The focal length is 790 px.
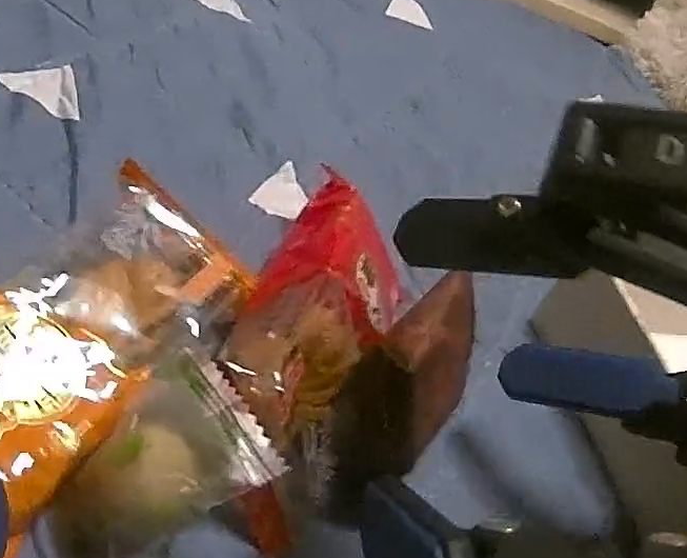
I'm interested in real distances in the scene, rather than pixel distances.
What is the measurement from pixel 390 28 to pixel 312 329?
12.15 inches

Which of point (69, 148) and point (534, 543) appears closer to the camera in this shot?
point (534, 543)

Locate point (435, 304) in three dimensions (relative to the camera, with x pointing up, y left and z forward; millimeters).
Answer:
(-8, -28, 240)

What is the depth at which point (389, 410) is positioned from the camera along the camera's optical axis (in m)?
0.21

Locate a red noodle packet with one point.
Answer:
[326,307]

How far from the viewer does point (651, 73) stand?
0.64m

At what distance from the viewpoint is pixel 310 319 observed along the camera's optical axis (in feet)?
0.73

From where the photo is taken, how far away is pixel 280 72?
1.215ft

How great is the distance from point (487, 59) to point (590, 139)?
1.286ft

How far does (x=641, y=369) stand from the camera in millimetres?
231

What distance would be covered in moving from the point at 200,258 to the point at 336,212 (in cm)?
5.1

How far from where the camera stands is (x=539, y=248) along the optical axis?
0.17 meters

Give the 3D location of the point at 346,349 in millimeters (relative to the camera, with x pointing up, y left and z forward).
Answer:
(-20, -1, 226)

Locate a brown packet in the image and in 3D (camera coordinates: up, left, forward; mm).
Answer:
(410, 381), at (-28, -19, 214)

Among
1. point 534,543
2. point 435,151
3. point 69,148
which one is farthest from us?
point 435,151

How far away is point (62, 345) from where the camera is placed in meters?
0.18

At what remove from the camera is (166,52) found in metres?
0.34

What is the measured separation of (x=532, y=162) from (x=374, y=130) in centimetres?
11.2

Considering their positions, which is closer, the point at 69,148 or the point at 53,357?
the point at 53,357

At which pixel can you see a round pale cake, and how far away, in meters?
(158,465), 0.163 meters
